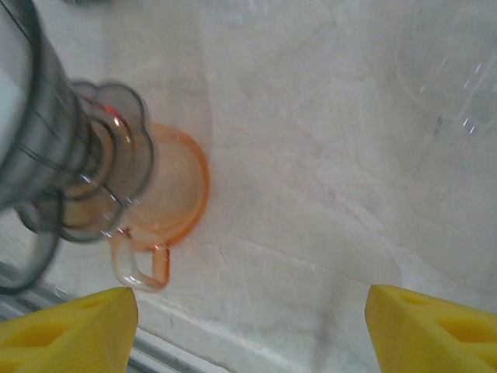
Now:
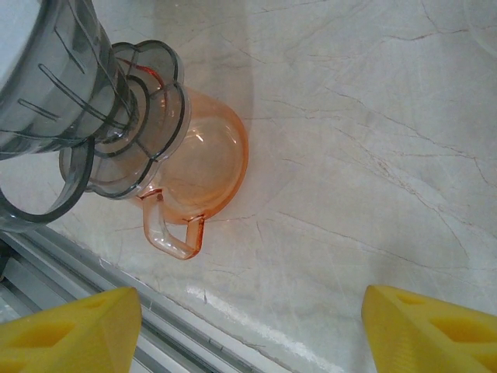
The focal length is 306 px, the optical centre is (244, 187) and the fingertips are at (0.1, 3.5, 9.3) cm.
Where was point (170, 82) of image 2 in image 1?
[137, 127]
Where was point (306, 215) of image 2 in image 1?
[265, 240]
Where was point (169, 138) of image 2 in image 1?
[139, 184]
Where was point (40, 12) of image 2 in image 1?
[25, 98]
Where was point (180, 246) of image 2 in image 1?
[149, 282]
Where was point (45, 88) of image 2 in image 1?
[26, 166]
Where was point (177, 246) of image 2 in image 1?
[146, 282]
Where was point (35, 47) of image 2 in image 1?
[21, 133]
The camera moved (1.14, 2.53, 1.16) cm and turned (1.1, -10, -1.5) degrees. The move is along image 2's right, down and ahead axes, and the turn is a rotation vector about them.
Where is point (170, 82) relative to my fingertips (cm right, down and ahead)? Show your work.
In image 1: (137, 127)
Lens distortion: small
With the camera's turn undone = (137, 127) rotated by (-1.1, 10, 1.5) degrees = (196, 134)
Shift in y = 134 − 82 = 52 px
Pixels from centre = 134 − 187 = -53 px
Depth = (focal length × move down − pixels from centre × move ahead) / shift = (306 × 2.53 − (-53) × 1.16) / 52 = (774.18 − (-61.48)) / 52 = 835.66 / 52 = 16.1 cm
Right of the camera = (x − centre x) × depth / focal length = (170 − 244) × 16.1 / 306 = -3.9 cm
Down from the camera = (y − centre y) × depth / focal length = (82 − 187) × 16.1 / 306 = -5.5 cm
Offset = (right, down, depth) − fingertips = (-3.9, -5.5, 16.1) − (0.1, 3.5, 9.3) = (-4.0, -9.0, 6.8) cm
If I closed now, would that point be between the fingertips? no
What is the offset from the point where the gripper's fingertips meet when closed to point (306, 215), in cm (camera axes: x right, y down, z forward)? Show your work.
In image 1: (265, 240)
Lens distortion: small
With the camera's turn undone = (265, 240) rotated by (-1.1, 10, 1.5) degrees = (319, 249)
Shift in y = 249 − 215 = 34 px
Pixels from centre = 249 − 187 = 62 px
Depth = (focal length × move down − pixels from centre × move ahead) / shift = (306 × 2.53 − 62 × 1.16) / 34 = (774.18 − 71.92) / 34 = 702.26 / 34 = 20.7 cm
Right of the camera = (x − centre x) × depth / focal length = (306 − 244) × 20.7 / 306 = 4.2 cm
Down from the camera = (y − centre y) × depth / focal length = (215 − 187) × 20.7 / 306 = 1.9 cm
Offset = (right, down, depth) − fingertips = (4.2, 1.9, 20.7) − (0.1, 3.5, 9.3) = (4.1, -1.6, 11.4) cm
If I closed now, would that point be between the fingertips? no
